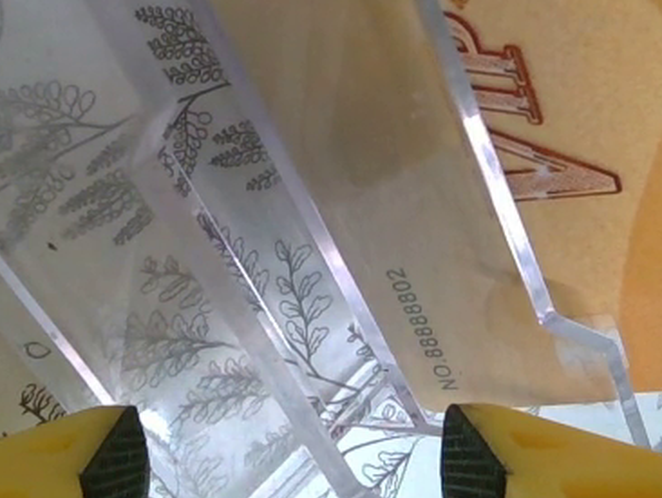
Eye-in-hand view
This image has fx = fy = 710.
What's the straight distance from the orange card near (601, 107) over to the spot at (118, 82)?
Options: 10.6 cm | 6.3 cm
6.3 cm
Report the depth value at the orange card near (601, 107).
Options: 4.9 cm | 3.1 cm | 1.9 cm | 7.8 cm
7.8 cm
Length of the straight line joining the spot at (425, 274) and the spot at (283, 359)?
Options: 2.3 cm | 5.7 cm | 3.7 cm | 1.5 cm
3.7 cm
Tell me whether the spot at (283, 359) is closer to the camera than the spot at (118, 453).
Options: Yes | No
No
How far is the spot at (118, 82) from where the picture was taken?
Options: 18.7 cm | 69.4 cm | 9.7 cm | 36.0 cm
9.7 cm
